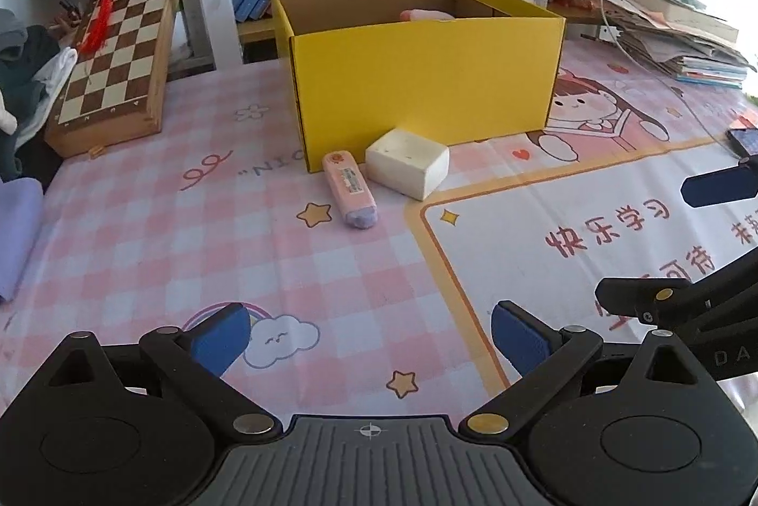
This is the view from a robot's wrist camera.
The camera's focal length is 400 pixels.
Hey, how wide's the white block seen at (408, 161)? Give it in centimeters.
6.1 centimeters.

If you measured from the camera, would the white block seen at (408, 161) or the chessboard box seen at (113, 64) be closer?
The white block.

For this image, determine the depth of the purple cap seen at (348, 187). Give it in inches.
11.1 inches.

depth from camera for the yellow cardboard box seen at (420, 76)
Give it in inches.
11.5 inches.

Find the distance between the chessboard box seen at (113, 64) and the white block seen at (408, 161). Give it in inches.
14.5 inches.

